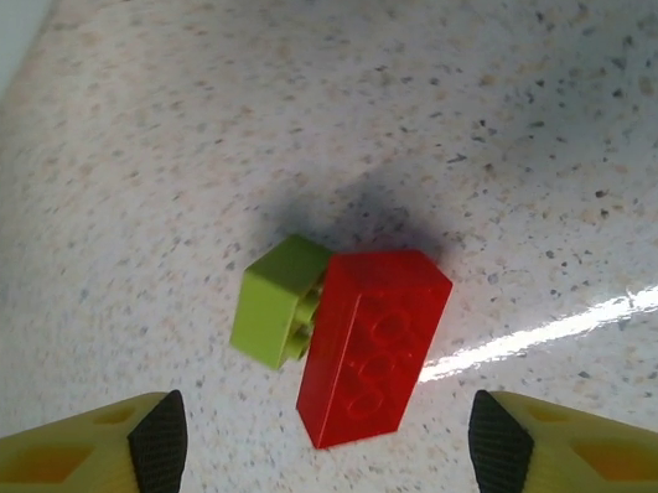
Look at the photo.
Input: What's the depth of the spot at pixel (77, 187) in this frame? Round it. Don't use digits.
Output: twenty-one centimetres
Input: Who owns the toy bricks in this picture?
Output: The photo can't tell me who owns them.
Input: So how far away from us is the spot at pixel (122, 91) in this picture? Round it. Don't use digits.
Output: eighteen centimetres
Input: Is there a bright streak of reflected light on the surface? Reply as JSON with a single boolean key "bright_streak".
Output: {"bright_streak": true}
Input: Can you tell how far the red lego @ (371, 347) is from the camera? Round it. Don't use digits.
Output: fourteen centimetres
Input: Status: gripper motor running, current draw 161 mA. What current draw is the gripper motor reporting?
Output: 161 mA
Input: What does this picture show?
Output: A red toy brick and a smaller green one lie next to each other on a pale speckled surface, with yellow and black gripper fingers at the lower corners.
